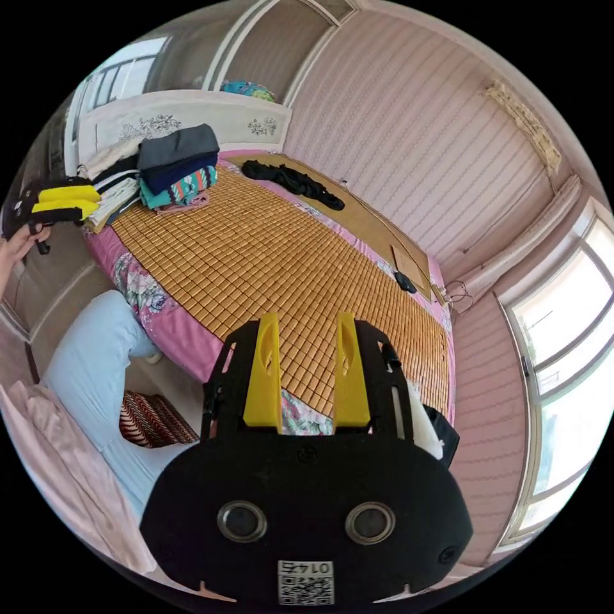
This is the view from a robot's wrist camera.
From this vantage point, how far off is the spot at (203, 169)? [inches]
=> 21.4 in.
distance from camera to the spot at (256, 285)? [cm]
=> 62.0 cm.
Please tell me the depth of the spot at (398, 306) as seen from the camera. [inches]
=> 38.1 in.
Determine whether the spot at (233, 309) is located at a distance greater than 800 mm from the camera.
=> No.
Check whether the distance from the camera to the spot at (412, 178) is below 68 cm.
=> No.
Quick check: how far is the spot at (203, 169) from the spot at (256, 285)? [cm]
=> 59.4 cm.
